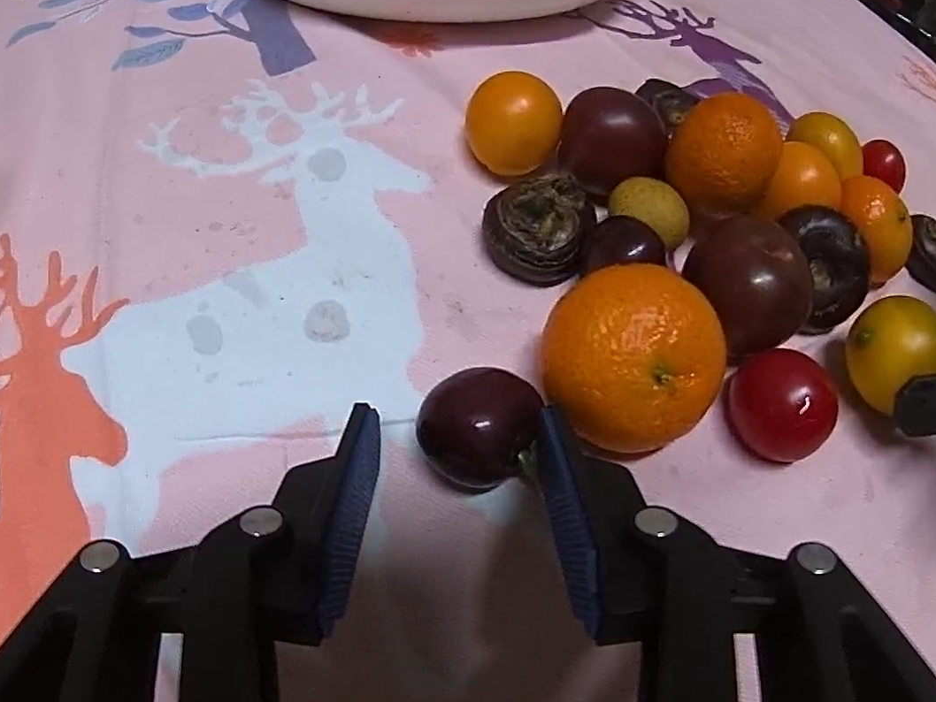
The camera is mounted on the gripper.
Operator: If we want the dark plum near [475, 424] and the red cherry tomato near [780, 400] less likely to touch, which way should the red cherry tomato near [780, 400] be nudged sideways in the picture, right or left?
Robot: Right
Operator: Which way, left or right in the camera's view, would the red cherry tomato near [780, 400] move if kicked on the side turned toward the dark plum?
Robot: Right
